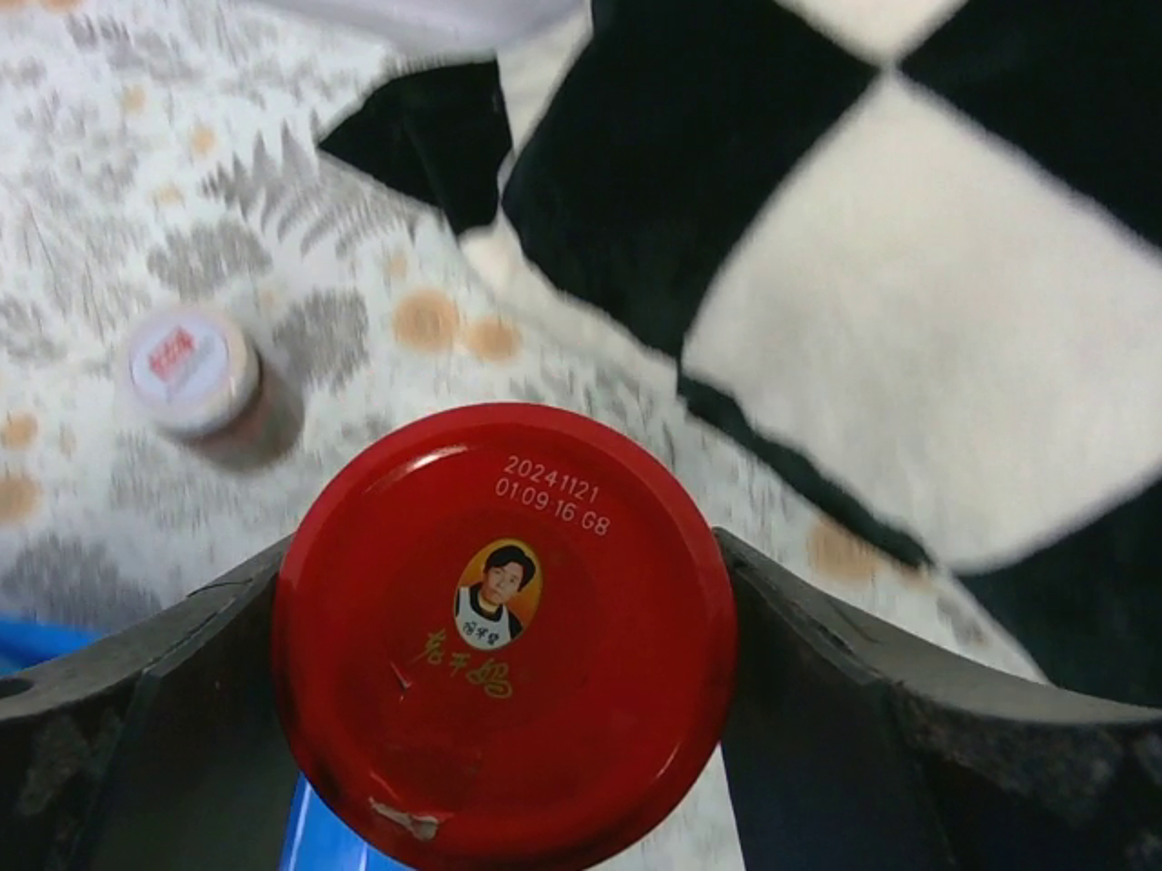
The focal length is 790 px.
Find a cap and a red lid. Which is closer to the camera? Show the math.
Cap: pixel (189, 371), depth: about 34.7 cm
Red lid: pixel (505, 630), depth: about 11.0 cm
Compare the depths: 11.0 < 34.7
Closer: red lid
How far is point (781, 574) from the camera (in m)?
0.12
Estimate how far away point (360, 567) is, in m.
0.11
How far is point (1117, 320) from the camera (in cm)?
23.7
